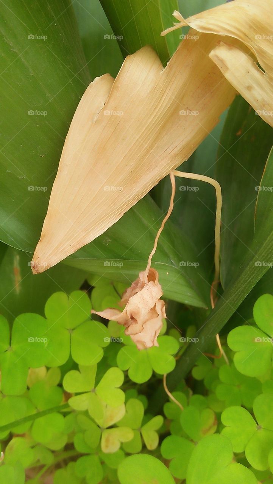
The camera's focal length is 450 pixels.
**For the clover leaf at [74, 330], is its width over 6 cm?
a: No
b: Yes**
a

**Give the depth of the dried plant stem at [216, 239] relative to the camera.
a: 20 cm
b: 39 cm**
a

